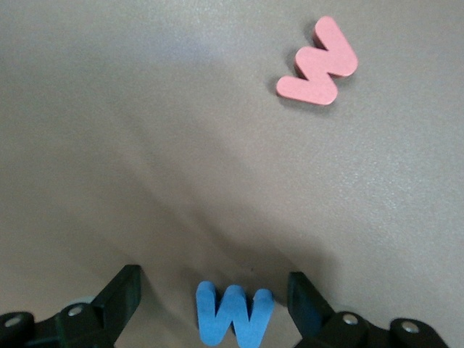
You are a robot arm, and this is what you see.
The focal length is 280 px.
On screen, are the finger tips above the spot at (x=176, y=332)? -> Yes.
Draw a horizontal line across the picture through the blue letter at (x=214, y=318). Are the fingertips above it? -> Yes.
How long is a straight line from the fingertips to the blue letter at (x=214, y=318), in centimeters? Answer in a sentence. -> Measured from the fingertips, the blue letter at (x=214, y=318) is 2.8 cm away.
